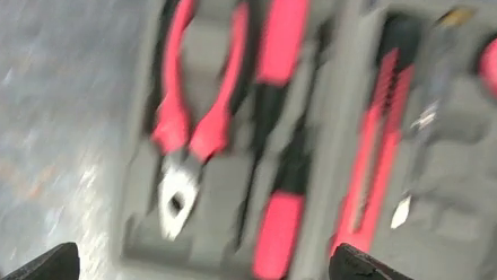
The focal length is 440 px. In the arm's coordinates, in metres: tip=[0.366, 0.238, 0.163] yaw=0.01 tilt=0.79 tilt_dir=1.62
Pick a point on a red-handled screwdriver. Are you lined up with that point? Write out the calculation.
Red-handled screwdriver: at (275, 241)
Where the gripper would land if it went straight down: (211, 211)
Gap right in the image: about 0.039 m
Gap up in the image: about -0.018 m
Image right, in the arm's axes = (cos(yaw), sin(yaw)) = (cos(0.01), sin(0.01)) = (1.000, 0.010)
Image up, in the arm's axes = (-sin(yaw), cos(yaw)) = (-0.010, 1.000)
Move = gap right * image right + gap up * image up = 0.039 * (1.000, 0.010) + (-0.018) * (-0.010, 1.000) = (0.039, -0.018) m
Goal = tip + move = (0.366, 0.238) + (0.039, -0.018) = (0.405, 0.220) m
Distance to move = sqrt(0.039^2 + (-0.018)^2) = 0.043 m
Lined up (within 0.02 m)? 0.043 >= 0.02, so no
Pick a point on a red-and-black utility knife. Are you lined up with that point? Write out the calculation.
Red-and-black utility knife: at (381, 136)
Where the gripper would land if it went straight down: (211, 211)
Gap right in the image: about 0.103 m
Gap up in the image: about 0.046 m
Image right, in the arm's axes = (cos(yaw), sin(yaw)) = (cos(0.01), sin(0.01)) = (1.000, 0.010)
Image up, in the arm's axes = (-sin(yaw), cos(yaw)) = (-0.010, 1.000)
Move = gap right * image right + gap up * image up = 0.103 * (1.000, 0.010) + 0.046 * (-0.010, 1.000) = (0.103, 0.047) m
Goal = tip + move = (0.366, 0.238) + (0.103, 0.047) = (0.469, 0.285) m
Distance to move = sqrt(0.103^2 + 0.047^2) = 0.113 m
Lined up (within 0.02 m)? 0.113 >= 0.02, so no
